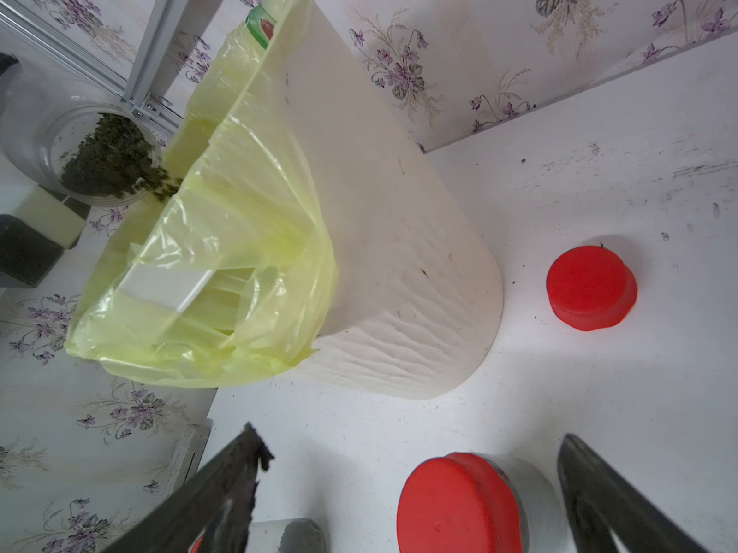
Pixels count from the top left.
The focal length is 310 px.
Question: Is the red lid near 458,508 left or right of the robot hand?
Answer: right

Question: How far ahead of your fingertips is the red lid near 458,508, counting only the way the gripper faces (cm)? Round it.
Answer: 4

Question: Looking through the gripper camera, what's the vertical distance between the gripper's aim line and the red lid near 458,508 (cm)? Round it. Count down as positive.
Answer: 10

